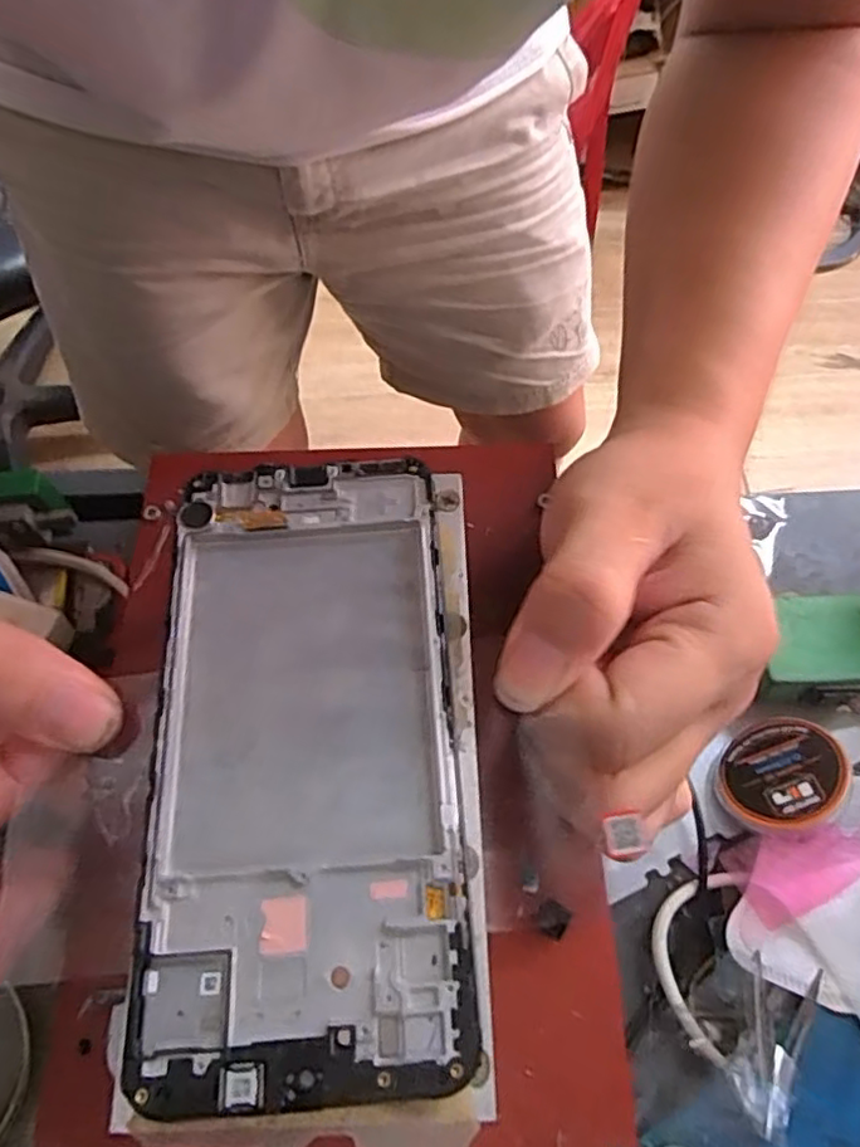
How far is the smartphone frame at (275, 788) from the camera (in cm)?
18.3
